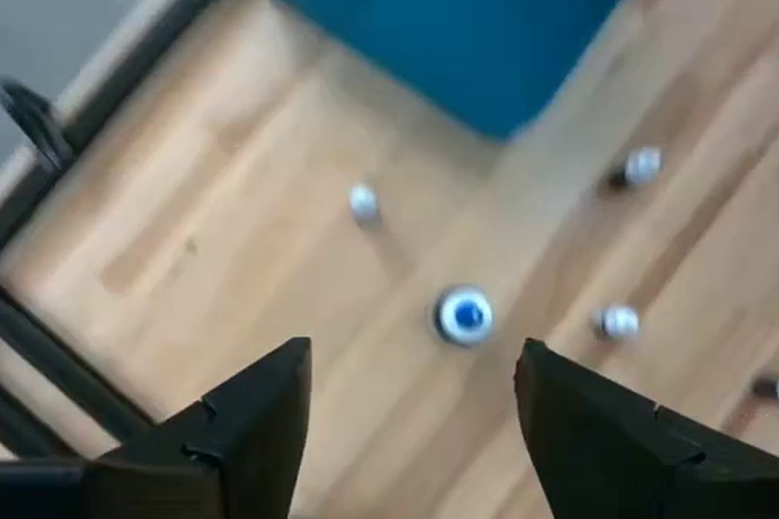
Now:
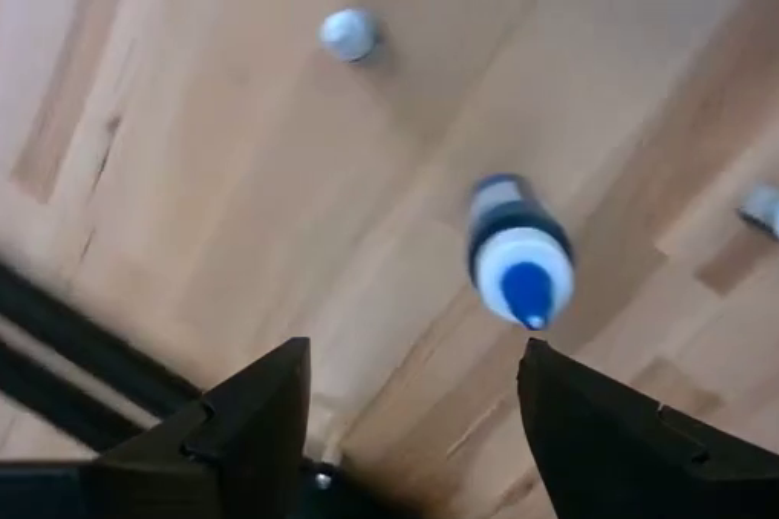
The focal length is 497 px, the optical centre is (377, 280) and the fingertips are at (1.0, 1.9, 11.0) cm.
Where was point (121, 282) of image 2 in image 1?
[161, 363]
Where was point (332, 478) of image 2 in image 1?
out of view
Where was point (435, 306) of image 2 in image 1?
[399, 389]
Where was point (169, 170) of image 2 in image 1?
[223, 280]
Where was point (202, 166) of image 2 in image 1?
[249, 279]
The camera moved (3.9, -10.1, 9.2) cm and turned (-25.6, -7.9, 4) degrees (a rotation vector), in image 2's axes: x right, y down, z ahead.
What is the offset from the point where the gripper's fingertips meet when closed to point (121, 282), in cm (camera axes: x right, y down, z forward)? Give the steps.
In image 1: (161, 363)
Lens distortion: small
Without the rotation = (161, 363) rotated by (25.6, 7.9, -4) degrees = (234, 150)
Disparity in y = 150 - 282 = -132 px
Pixels from centre = 150 - 280 = -130 px
Depth = (focal length * move down - pixels from centre * move ahead) / disparity = (497 * (-10.1) - (-130) * 9.2) / (-132) = (-5019.7 - (-1196)) / (-132) = -3823.7 / (-132) = 29.0 cm
Right of the camera = (x - centre x) * depth / focal length = (121 - 377) * 29.0 / 497 = -14.9 cm
Down from the camera = (y - centre y) * depth / focal length = (282 - 280) * 29.0 / 497 = 0.1 cm
Offset = (right, down, depth) - fingertips = (-14.9, 0.1, 29.0) - (1.0, 1.9, 11.0) = (-15.9, -1.8, 18.0) cm
Between the fingers? no
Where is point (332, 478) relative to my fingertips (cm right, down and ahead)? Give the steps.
In image 1: out of view, so can't triangulate
Estimated depth ~ 28.1 cm
Right of the camera = (x - centre x) * depth / focal length = (332 - 377) * 28.1 / 497 = -2.5 cm
Down from the camera = (y - centre y) * depth / focal length = (478 - 280) * 28.1 / 497 = 11.2 cm
Offset = (right, down, depth) - fingertips = (-2.5, 11.2, 28.1) - (1.0, 1.9, 11.0) = (-3.5, 9.3, 17.1) cm
Between the fingers? no
